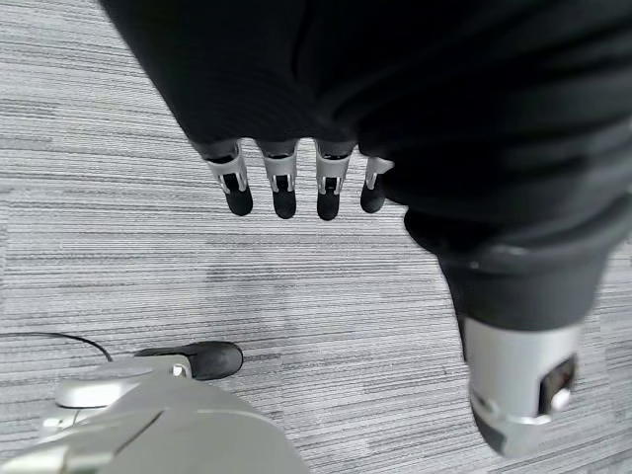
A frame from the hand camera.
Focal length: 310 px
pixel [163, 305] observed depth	0.559 m
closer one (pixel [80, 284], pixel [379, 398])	Pixel [80, 284]
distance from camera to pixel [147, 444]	0.145 m
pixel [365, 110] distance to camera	0.062 m
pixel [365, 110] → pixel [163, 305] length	0.590 m
